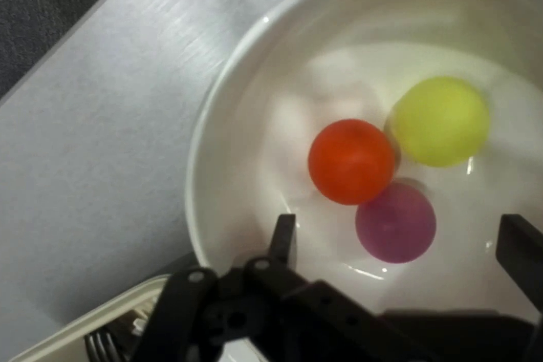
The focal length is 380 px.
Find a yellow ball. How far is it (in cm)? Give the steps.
Pixel: (439, 121)
Opposite edges: (388, 121), (490, 121)
Size in pixels = 490 − 388 = 102 px
Actual size ≈ 4.4 cm
Distance = focal length × actual size / size in pixels = 380 × 4.4 / 102 = 16.4 cm
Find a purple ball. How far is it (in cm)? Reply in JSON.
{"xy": [395, 223], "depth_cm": 18.3}
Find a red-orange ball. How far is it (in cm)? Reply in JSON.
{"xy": [352, 162], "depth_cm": 16.0}
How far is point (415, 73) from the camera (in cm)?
17.4
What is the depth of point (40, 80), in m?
0.189
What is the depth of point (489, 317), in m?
0.095
